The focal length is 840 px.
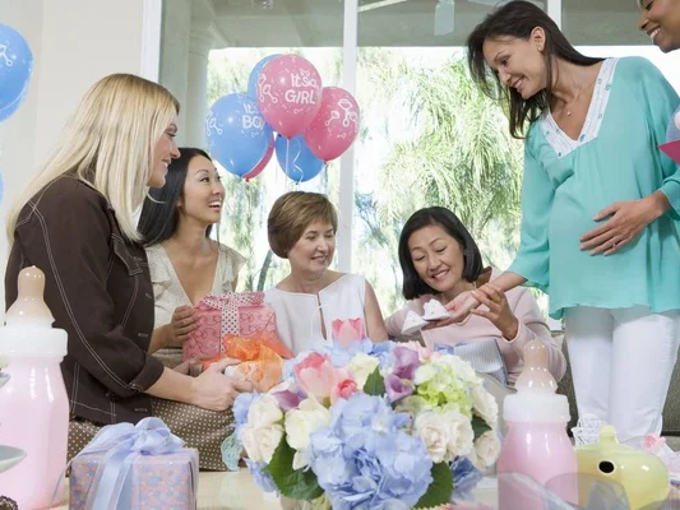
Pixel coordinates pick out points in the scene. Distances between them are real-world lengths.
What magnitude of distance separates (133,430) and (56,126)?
11.6 ft

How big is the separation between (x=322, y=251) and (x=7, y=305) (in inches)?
53.8

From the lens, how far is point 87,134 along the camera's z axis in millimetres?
1854

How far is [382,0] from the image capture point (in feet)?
14.7

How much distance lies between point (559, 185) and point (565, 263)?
23cm

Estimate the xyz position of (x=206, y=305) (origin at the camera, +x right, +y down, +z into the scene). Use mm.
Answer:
(-396, 149, 2470)

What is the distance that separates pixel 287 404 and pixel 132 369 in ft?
2.72

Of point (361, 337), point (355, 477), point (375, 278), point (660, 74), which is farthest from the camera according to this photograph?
point (375, 278)

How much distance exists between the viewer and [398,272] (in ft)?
13.9

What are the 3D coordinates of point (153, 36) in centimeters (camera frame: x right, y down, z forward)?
(-98, -115, 438)

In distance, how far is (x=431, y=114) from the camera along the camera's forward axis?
4.31m

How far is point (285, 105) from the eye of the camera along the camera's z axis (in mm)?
3107

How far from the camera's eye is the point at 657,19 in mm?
1889

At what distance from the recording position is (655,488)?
1031 millimetres

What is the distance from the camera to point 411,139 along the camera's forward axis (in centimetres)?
430

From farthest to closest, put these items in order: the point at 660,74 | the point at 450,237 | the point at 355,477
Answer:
1. the point at 450,237
2. the point at 660,74
3. the point at 355,477

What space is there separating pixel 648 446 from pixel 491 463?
57cm

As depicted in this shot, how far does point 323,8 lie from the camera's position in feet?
14.6

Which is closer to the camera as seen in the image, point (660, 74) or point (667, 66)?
point (660, 74)

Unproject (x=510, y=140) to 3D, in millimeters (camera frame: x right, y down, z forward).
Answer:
(870, -581, 4252)

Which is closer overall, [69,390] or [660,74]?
[69,390]

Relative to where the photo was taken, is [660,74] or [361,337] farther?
[660,74]

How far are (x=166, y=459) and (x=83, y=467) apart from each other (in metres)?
0.11
